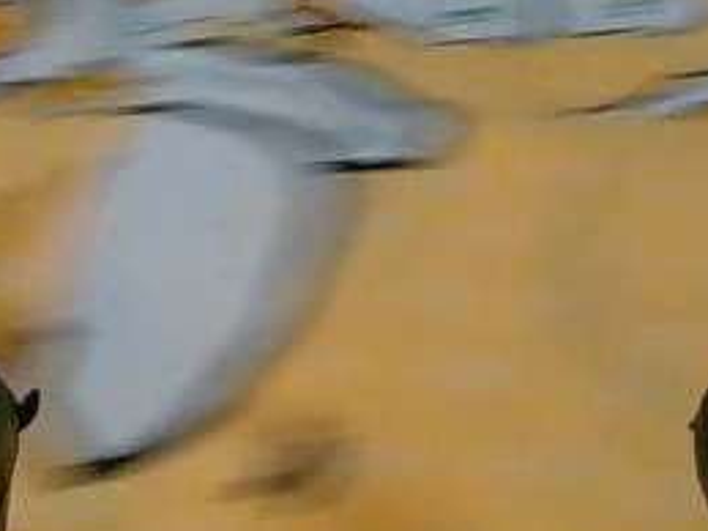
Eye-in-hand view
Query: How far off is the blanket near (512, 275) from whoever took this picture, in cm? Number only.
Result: 28.0
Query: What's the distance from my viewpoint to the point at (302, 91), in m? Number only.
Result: 0.341
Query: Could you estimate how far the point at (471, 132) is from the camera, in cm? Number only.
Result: 32.3
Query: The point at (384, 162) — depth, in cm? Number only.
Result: 31.1
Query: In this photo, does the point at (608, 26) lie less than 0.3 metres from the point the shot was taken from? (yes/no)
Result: No
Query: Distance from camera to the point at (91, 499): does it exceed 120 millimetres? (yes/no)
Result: Yes
